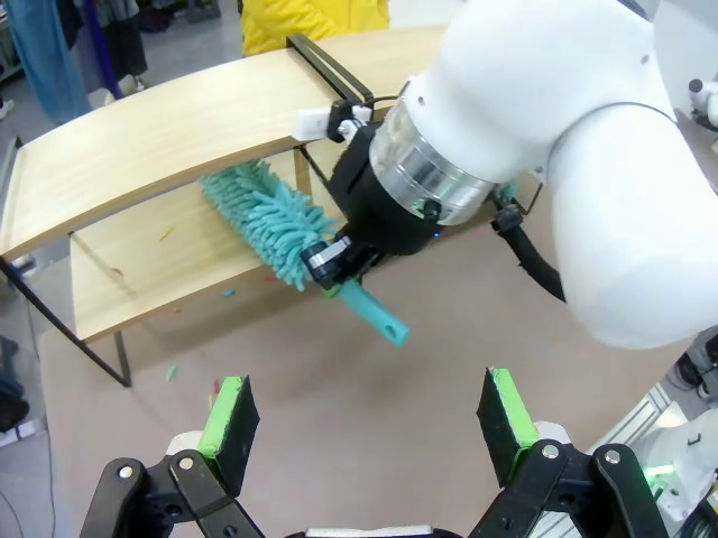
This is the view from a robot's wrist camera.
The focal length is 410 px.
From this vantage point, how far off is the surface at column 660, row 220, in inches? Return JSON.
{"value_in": 5.2}
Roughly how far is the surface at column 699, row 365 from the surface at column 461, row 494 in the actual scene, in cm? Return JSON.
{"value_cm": 176.4}
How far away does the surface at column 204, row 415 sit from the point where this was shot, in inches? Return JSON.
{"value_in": 21.7}
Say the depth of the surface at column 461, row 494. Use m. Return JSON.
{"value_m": 0.505}
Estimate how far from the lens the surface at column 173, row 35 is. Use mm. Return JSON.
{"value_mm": 2762}
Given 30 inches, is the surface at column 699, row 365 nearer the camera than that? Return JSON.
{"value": false}
